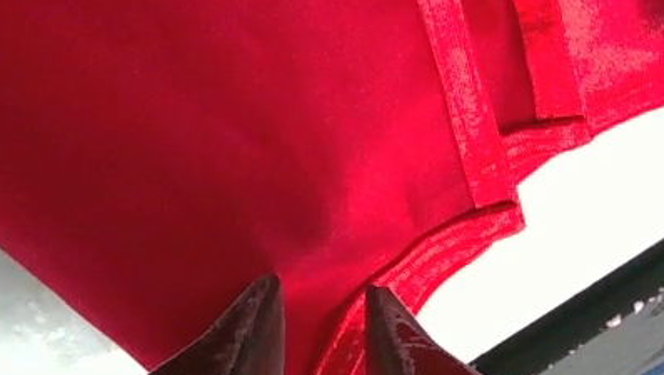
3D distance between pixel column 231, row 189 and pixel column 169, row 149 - 1.5 centimeters
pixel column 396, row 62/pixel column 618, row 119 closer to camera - pixel column 396, row 62
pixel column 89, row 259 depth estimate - 12.1 centimeters
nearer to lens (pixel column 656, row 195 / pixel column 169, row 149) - pixel column 169, row 149
